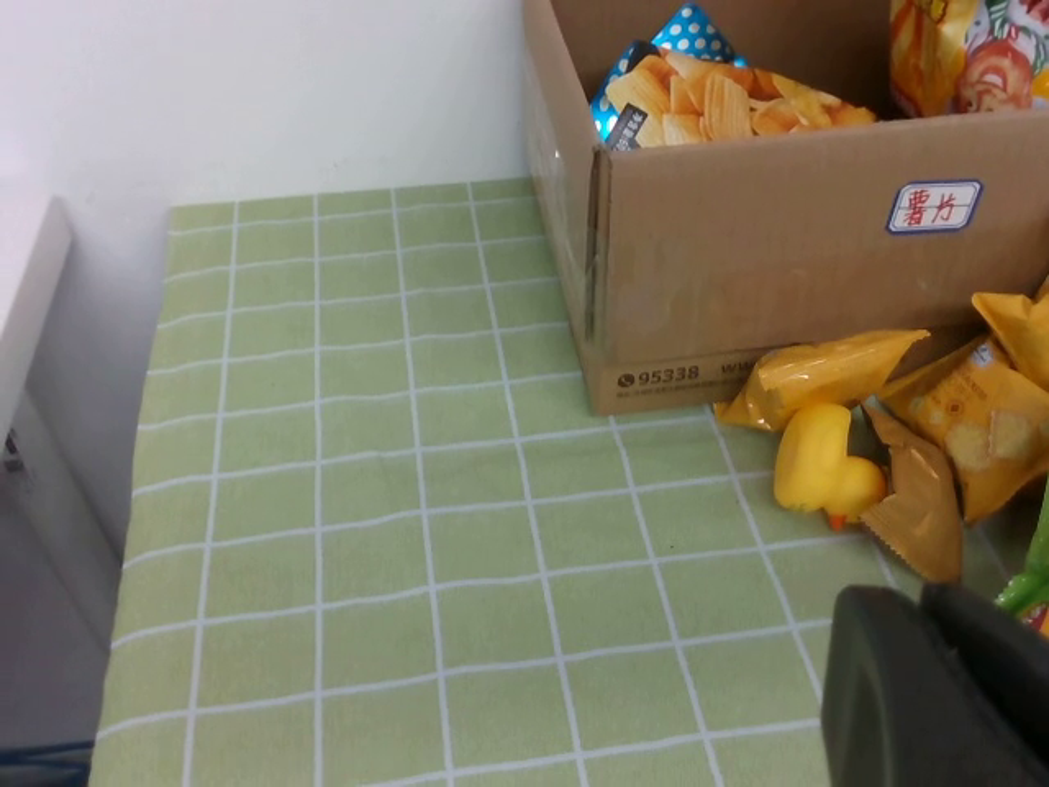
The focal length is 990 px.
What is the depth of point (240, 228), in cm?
61.6
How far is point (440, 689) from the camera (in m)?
0.392
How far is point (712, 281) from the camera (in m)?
0.430
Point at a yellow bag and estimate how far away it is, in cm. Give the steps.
Pixel: (846, 369)
Edge pixels: (715, 411), (912, 345)
Size in the image = sqrt((912 - 715)**2 + (411 - 345)**2) = 208 px
Physical size ~ 9.7 cm
Distance = focal length * physical size / size in the image = 990 * 9.7 / 208 = 46.2 cm
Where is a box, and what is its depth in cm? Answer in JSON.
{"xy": [712, 254], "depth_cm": 41.9}
